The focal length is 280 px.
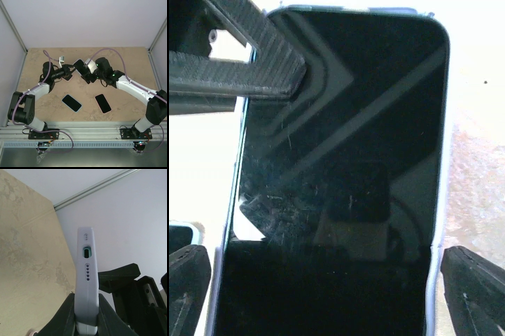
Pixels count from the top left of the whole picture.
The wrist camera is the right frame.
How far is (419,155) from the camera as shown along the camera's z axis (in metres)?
0.093

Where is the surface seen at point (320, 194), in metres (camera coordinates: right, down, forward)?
(-0.006, 0.009, 0.093)

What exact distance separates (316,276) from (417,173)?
0.156ft

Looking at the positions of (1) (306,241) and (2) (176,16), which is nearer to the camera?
(1) (306,241)

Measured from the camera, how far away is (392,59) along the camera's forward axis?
9.6cm

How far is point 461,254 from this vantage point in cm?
8.9

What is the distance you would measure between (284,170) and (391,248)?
44mm

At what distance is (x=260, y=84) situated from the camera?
0.298 ft

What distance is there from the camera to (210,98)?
0.112m

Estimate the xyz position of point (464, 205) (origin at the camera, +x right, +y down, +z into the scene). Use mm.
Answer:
(152, 45, 335)

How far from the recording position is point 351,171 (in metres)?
0.093

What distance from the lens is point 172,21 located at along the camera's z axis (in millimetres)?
112

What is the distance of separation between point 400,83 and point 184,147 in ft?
1.098

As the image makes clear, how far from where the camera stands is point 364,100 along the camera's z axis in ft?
0.311

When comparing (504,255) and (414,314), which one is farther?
(504,255)

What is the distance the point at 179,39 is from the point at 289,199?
0.286 feet

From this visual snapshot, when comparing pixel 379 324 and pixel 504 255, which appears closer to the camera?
pixel 379 324

